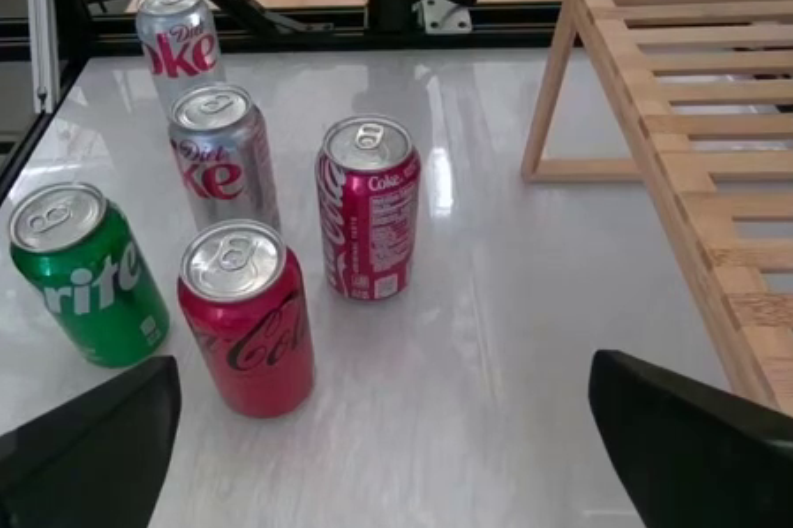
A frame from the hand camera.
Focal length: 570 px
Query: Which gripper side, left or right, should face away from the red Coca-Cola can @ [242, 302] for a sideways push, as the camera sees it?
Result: Right
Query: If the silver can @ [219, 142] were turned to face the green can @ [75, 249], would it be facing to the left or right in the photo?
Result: Left
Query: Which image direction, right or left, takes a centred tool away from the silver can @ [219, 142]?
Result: Right
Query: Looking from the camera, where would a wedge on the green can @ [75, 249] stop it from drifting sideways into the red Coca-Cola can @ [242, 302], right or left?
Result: Right
